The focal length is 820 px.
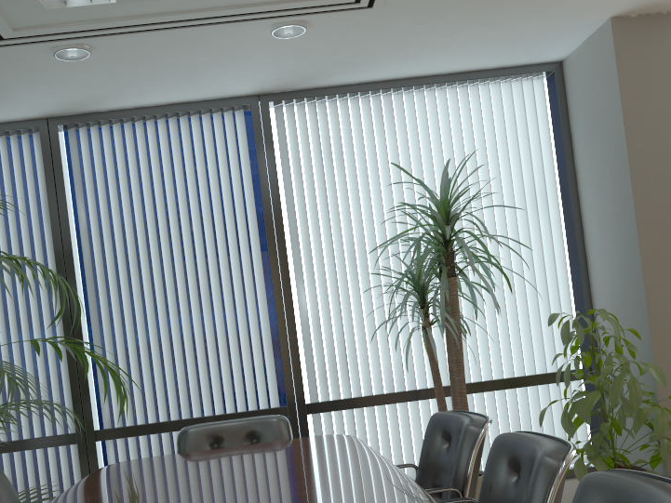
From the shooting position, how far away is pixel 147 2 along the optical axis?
4.16 metres

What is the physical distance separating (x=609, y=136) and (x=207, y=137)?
9.15 ft

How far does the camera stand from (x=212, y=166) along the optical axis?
6.05 meters

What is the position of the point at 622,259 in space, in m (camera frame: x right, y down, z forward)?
(1.89, 0.06, 5.52)

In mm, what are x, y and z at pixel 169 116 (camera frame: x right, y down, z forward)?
(-1210, -980, 6045)

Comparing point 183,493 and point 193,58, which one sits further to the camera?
point 193,58

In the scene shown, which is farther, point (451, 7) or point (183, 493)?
point (451, 7)

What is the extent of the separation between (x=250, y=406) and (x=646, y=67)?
11.4 feet

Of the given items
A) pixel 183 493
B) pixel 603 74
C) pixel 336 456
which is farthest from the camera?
pixel 603 74

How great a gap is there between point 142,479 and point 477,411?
3.16 meters

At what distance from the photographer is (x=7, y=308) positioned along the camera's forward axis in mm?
5847

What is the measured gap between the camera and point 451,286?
5182 mm

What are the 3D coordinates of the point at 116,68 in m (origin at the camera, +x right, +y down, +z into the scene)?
(-1.34, -1.11, 5.06)

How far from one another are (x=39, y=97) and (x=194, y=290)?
1674mm

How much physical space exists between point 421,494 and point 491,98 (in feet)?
13.9

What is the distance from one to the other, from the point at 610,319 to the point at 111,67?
3367 mm

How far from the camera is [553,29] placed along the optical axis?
547cm

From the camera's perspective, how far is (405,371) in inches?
238

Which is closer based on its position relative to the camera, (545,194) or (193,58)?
(193,58)

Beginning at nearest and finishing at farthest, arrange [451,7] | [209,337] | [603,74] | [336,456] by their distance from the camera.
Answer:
1. [336,456]
2. [451,7]
3. [603,74]
4. [209,337]

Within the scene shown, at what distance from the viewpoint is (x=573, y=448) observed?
259 cm

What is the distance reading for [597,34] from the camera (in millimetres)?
5607

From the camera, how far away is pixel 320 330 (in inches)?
235
